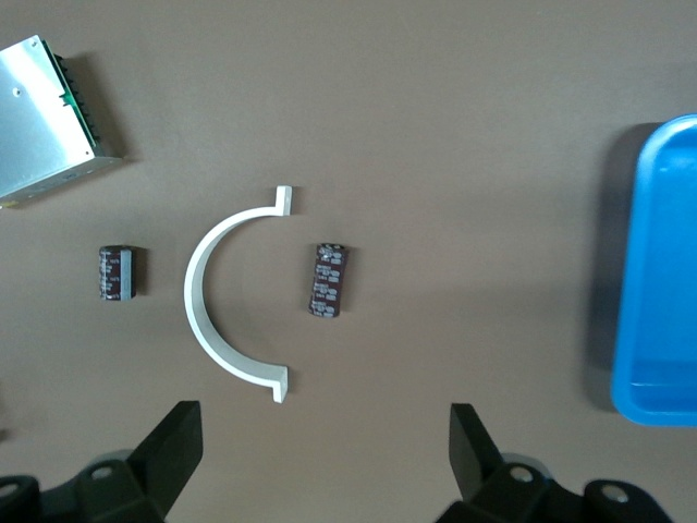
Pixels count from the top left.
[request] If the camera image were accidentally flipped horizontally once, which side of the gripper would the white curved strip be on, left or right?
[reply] right
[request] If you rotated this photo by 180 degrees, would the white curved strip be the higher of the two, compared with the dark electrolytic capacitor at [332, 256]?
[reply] yes
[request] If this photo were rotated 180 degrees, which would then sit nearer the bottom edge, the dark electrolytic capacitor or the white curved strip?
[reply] the dark electrolytic capacitor
